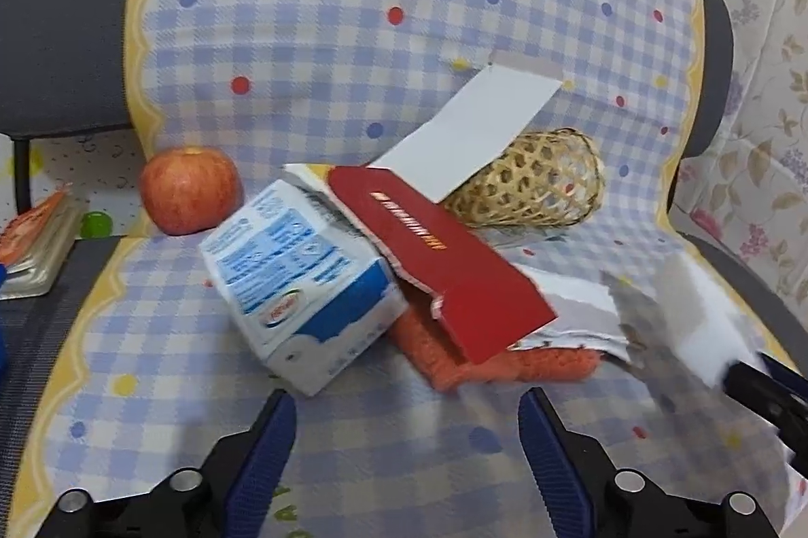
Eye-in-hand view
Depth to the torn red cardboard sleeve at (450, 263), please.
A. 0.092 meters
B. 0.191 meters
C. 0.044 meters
B
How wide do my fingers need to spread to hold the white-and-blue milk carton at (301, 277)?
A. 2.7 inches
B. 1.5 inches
A
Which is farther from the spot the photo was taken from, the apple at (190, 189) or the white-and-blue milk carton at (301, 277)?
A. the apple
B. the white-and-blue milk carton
A
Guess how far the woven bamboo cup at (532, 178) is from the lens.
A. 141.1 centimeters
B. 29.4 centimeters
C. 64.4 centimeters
B
